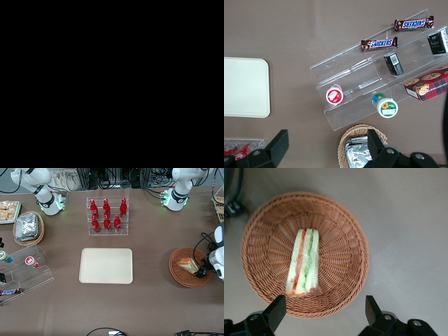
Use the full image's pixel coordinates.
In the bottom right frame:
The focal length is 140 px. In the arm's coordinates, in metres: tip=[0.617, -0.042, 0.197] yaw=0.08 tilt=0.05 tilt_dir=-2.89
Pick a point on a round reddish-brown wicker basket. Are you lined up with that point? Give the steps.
Round reddish-brown wicker basket: pixel (346, 237)
Where the gripper would land: (335, 262)
Offset right in the image ≈ 0.028 m
Offset up in the image ≈ 0.061 m
Image right, in the arm's axes = (cos(yaw), sin(yaw)) = (cos(0.08), sin(0.08)) = (0.997, 0.080)
Image up, in the arm's axes = (-sin(yaw), cos(yaw)) = (-0.080, 0.997)
Move = offset right × image right + offset up × image up = 0.028 × (0.997, 0.080) + 0.061 × (-0.080, 0.997) = (0.023, 0.063) m
Target = tip + move = (0.617, -0.042) + (0.023, 0.063) = (0.640, 0.021) m
Length of the move = √(0.023² + 0.063²) = 0.067 m
Lined up (within 0.02 m)? 0.067 ≥ 0.02, so no
